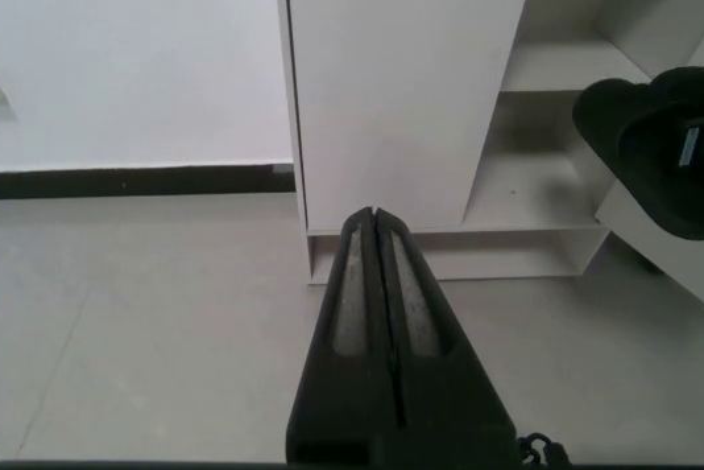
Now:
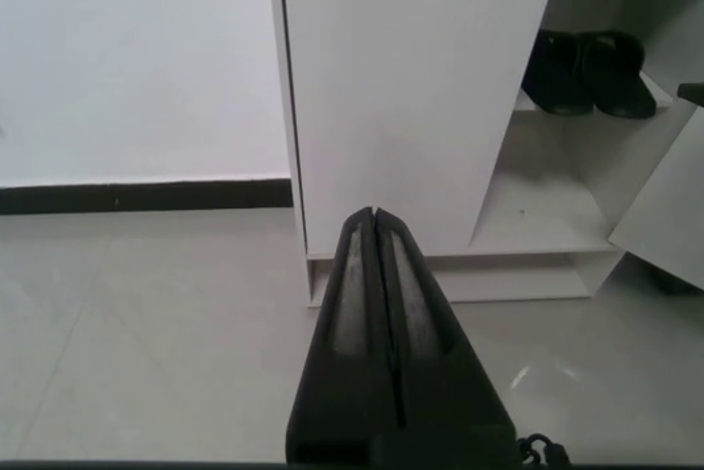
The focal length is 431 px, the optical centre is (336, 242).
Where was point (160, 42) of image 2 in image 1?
[167, 30]
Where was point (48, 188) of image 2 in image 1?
[58, 172]
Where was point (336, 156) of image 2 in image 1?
[335, 133]
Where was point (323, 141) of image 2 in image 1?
[323, 119]
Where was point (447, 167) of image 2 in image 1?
[439, 144]
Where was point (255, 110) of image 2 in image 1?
[257, 96]
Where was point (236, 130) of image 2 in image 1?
[239, 115]
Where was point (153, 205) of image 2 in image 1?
[159, 189]
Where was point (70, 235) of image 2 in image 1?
[79, 218]
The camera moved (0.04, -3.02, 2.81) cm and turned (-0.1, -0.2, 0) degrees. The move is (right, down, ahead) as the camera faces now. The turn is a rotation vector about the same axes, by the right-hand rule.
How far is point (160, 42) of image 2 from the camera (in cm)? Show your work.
Same point in image 1: (167, 30)
Lens distortion: small
Corrected for the turn = (167, 30) rotated by (0.1, 0.2, 0) degrees = (169, 29)
Parallax in y = 29 − 42 = -13 px
Pixels from centre = 29 − 242 = -213 px
Depth = (focal length × move down − pixels from centre × move ahead) / parallax = (431 × (-3.02) − (-213) × 2.81) / (-13) = (-1301.62 − (-598.53)) / (-13) = -703.09 / (-13) = 54.1 cm
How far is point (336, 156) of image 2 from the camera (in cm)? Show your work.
Same point in image 1: (335, 133)
Lens distortion: small
Corrected for the turn = (335, 133) rotated by (0.1, 0.2, 0) degrees = (337, 132)
Parallax in y = 132 − 156 = -24 px
Pixels from centre = 132 − 242 = -110 px
Depth = (focal length × move down − pixels from centre × move ahead) / parallax = (431 × (-3.02) − (-110) × 2.81) / (-24) = (-1301.62 − (-309.1)) / (-24) = -992.52 / (-24) = 41.4 cm
